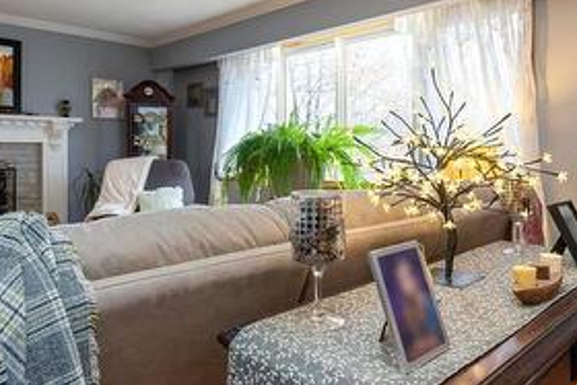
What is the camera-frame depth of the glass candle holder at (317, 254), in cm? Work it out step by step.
Opposite edges: (317, 189), (317, 325)
Actual span across the view ≈ 26.8 cm
Apparent span = 325 − 189 = 136 px
Focal length ≈ 490 px
Depth = focal length × actual span / apparent span = 490 × 26.8 / 136 = 96.6 cm
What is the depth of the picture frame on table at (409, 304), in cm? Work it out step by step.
Opposite edges: (387, 246), (421, 363)
Actual span across the view ≈ 20.6 cm
Apparent span = √((421 − 387)² + (363 − 246)²) = 122 px
Depth = focal length × actual span / apparent span = 490 × 20.6 / 122 = 82.7 cm
